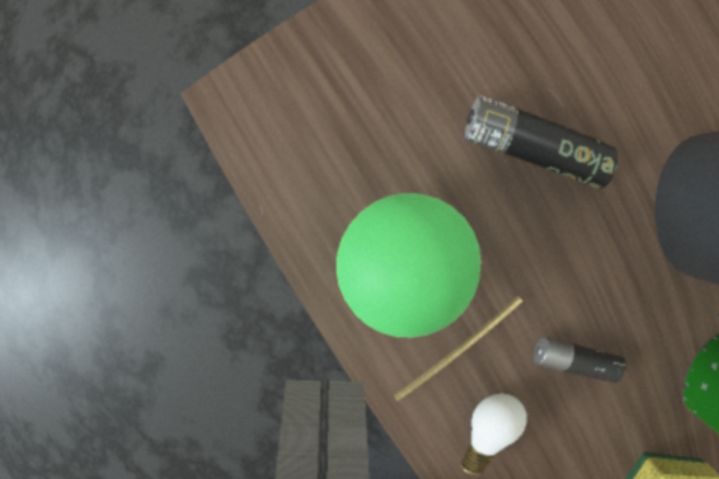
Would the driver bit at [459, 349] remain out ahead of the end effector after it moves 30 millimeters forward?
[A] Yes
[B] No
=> A
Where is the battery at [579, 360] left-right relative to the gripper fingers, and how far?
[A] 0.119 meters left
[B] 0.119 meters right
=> B
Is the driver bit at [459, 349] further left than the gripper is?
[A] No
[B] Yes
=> A
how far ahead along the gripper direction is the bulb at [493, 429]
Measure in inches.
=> 0.6 inches.
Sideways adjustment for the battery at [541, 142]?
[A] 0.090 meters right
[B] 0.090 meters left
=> A
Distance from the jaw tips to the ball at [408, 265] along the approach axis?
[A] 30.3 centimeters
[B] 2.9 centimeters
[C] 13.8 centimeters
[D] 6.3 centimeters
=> B
